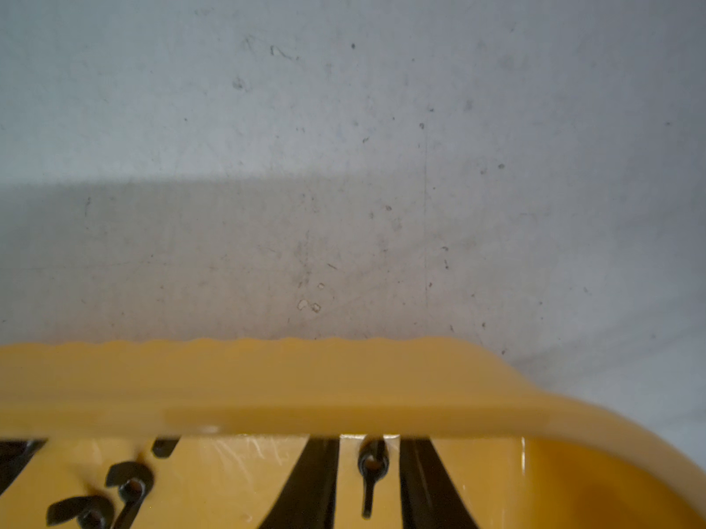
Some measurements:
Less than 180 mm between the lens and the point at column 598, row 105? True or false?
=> True.
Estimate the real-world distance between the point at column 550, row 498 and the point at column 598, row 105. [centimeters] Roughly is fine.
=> 14 cm.
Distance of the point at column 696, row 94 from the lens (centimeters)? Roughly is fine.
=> 9 cm.
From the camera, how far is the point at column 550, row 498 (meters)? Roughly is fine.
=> 0.11 m.
